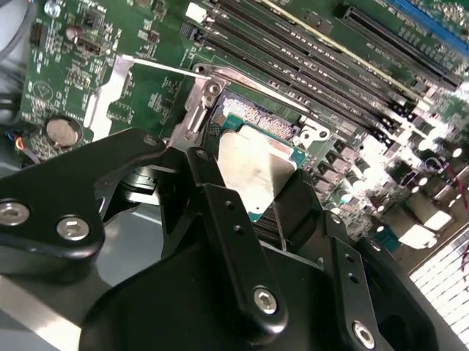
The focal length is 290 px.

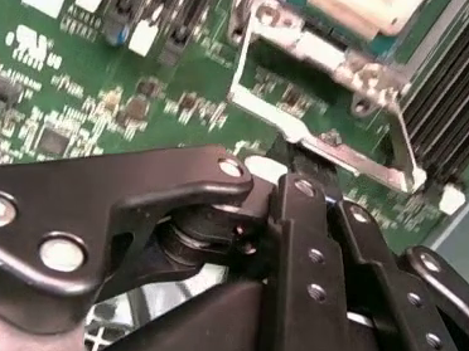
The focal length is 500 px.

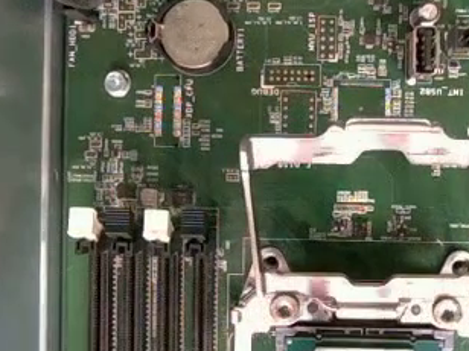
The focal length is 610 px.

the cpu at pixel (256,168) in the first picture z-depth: 6.2 in
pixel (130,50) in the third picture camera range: 7.2 in
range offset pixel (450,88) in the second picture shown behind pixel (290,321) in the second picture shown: 4.6 in
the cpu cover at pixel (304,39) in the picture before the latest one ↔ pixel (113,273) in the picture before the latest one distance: 4.6 in
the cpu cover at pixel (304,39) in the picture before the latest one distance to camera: 7.1 in
